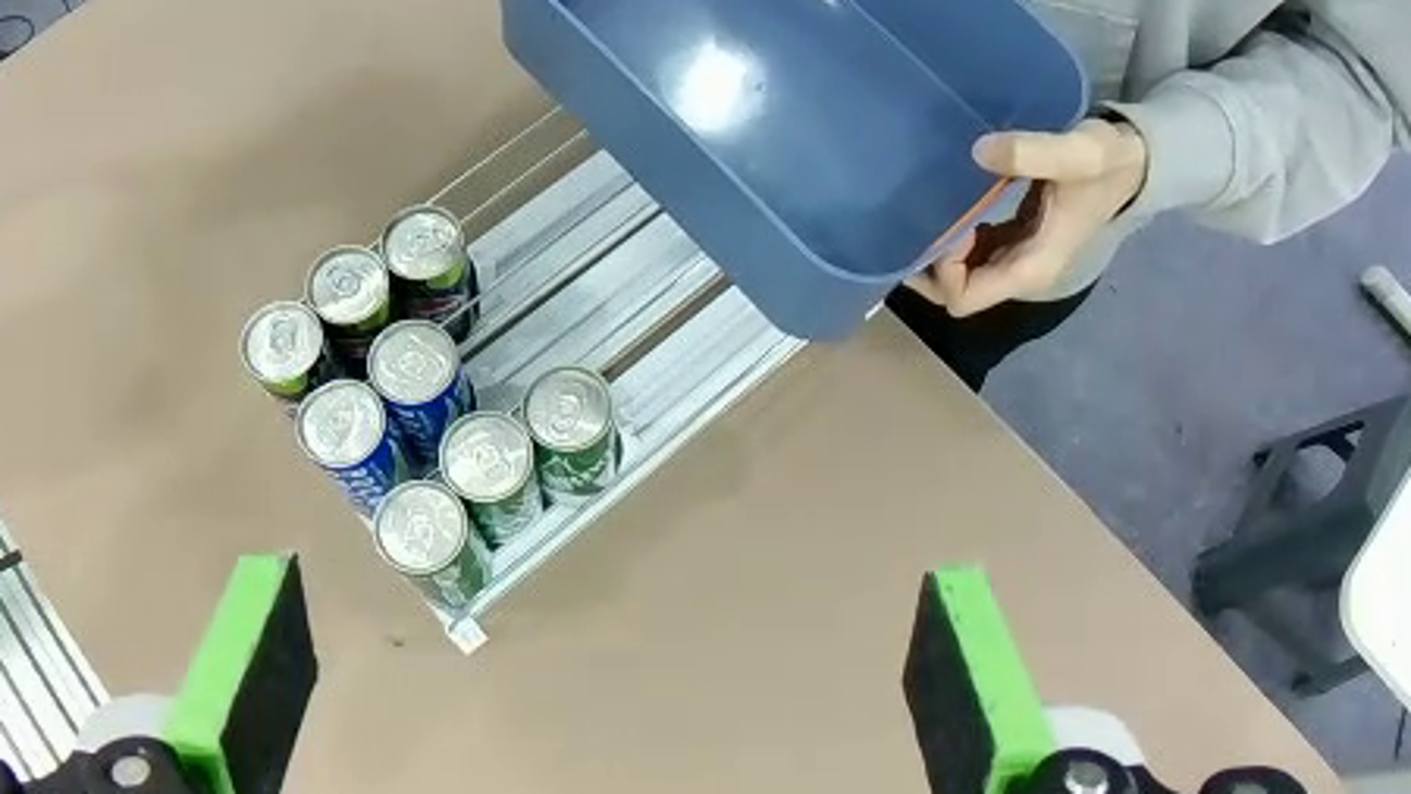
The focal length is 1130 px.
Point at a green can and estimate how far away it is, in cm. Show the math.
Location: (572, 415)
Edges: (533, 442), (616, 424)
Span in the image = √((616 - 533)² + (442 - 424)²) = 85 px
Physical span ≈ 4.7 cm
Distance from the camera = focal length × physical span / span in the image = 1130 × 4.7 / 85 = 62.5 cm
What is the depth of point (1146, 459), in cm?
164.8
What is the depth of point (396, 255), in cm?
68.6
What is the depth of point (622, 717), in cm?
68.0
